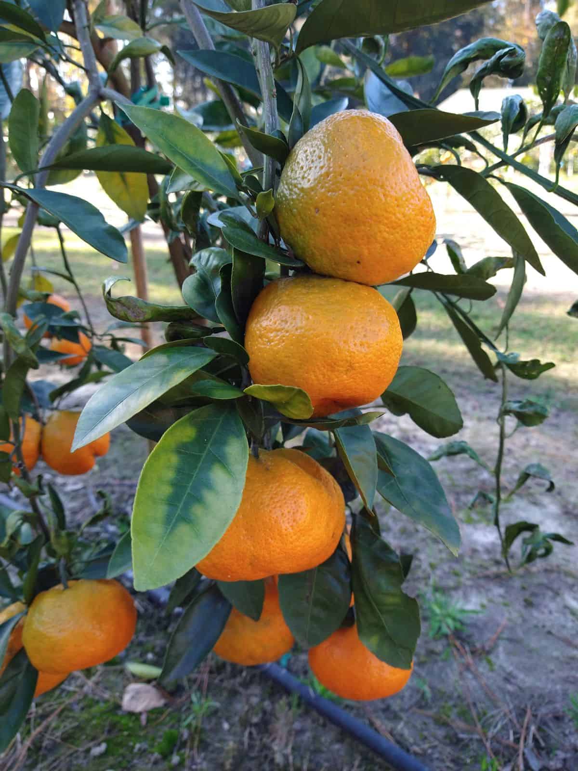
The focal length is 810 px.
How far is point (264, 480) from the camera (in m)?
0.420
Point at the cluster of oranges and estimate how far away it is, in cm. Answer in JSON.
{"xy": [335, 369], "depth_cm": 35.5}
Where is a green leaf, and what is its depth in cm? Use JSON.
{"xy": [187, 494], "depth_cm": 33.6}
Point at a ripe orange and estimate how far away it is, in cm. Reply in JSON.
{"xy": [355, 200], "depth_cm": 34.6}
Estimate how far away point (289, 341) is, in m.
0.353
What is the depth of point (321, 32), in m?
0.363
